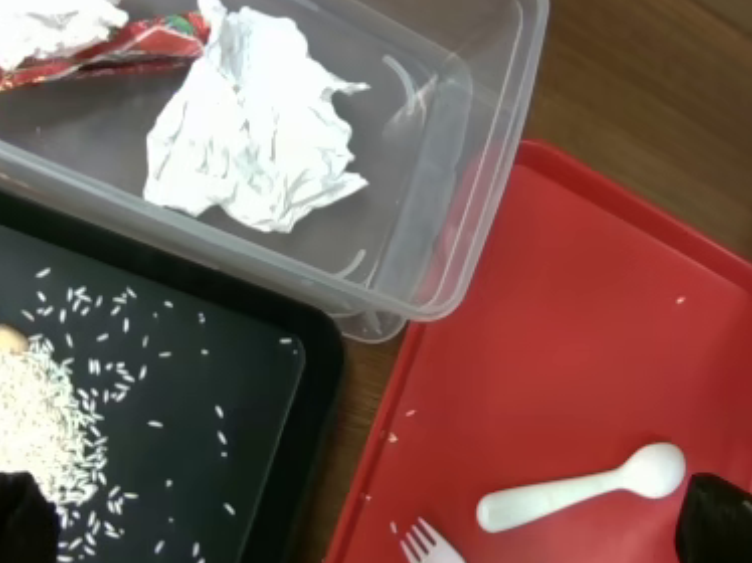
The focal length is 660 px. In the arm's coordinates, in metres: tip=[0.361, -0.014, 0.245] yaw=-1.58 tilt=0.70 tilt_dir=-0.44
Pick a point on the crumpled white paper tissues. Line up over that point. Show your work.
Crumpled white paper tissues: pixel (250, 125)
Where the gripper would land: (197, 420)
Error right in the picture: about 0.017 m
Error up in the picture: about 0.153 m
Picture right, in the arm's axes = (cos(yaw), sin(yaw)) = (cos(-1.58), sin(-1.58)) = (-0.009, -1.000)
Picture up, in the arm's axes = (-sin(yaw), cos(yaw)) = (1.000, -0.009)
Move = error right * picture right + error up * picture up = 0.017 * (-0.009, -1.000) + 0.153 * (1.000, -0.009) = (0.153, -0.018) m
Goal = tip + move = (0.361, -0.014) + (0.153, -0.018) = (0.514, -0.032) m
Length of the move = sqrt(0.153^2 + (-0.018)^2) = 0.154 m
Lined up before moving (within 0.02 m)? 0.154 >= 0.02, so no
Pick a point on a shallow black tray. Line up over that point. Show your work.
Shallow black tray: pixel (250, 425)
Where the gripper would land: (197, 420)
Error right in the picture: about 0.027 m
Error up in the picture: about -0.003 m
Picture right, in the arm's axes = (cos(yaw), sin(yaw)) = (cos(-1.58), sin(-1.58)) = (-0.009, -1.000)
Picture up, in the arm's axes = (-sin(yaw), cos(yaw)) = (1.000, -0.009)
Move = error right * picture right + error up * picture up = 0.027 * (-0.009, -1.000) + (-0.003) * (1.000, -0.009) = (-0.003, -0.027) m
Goal = tip + move = (0.361, -0.014) + (-0.003, -0.027) = (0.358, -0.041) m
Length of the move = sqrt((-0.003)^2 + (-0.027)^2) = 0.027 m
Lined up before moving (within 0.02 m)? 0.027 >= 0.02, so no
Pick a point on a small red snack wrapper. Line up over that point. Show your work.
Small red snack wrapper: pixel (77, 51)
Where the gripper would land: (197, 420)
Error right in the picture: about -0.069 m
Error up in the picture: about 0.172 m
Picture right, in the arm's axes = (cos(yaw), sin(yaw)) = (cos(-1.58), sin(-1.58)) = (-0.009, -1.000)
Picture up, in the arm's axes = (-sin(yaw), cos(yaw)) = (1.000, -0.009)
Move = error right * picture right + error up * picture up = -0.069 * (-0.009, -1.000) + 0.172 * (1.000, -0.009) = (0.173, 0.067) m
Goal = tip + move = (0.361, -0.014) + (0.173, 0.067) = (0.534, 0.053) m
Length of the move = sqrt(0.173^2 + 0.067^2) = 0.186 m
Lined up before moving (within 0.02 m)? 0.186 >= 0.02, so no
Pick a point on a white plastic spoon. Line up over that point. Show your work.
White plastic spoon: pixel (578, 493)
Where the gripper would land: (197, 420)
Error right in the picture: about 0.223 m
Error up in the picture: about -0.044 m
Picture right, in the arm's axes = (cos(yaw), sin(yaw)) = (cos(-1.58), sin(-1.58)) = (-0.009, -1.000)
Picture up, in the arm's axes = (-sin(yaw), cos(yaw)) = (1.000, -0.009)
Move = error right * picture right + error up * picture up = 0.223 * (-0.009, -1.000) + (-0.044) * (1.000, -0.009) = (-0.046, -0.223) m
Goal = tip + move = (0.361, -0.014) + (-0.046, -0.223) = (0.315, -0.237) m
Length of the move = sqrt((-0.046)^2 + (-0.223)^2) = 0.228 m
Lined up before moving (within 0.02 m)? 0.228 >= 0.02, so no
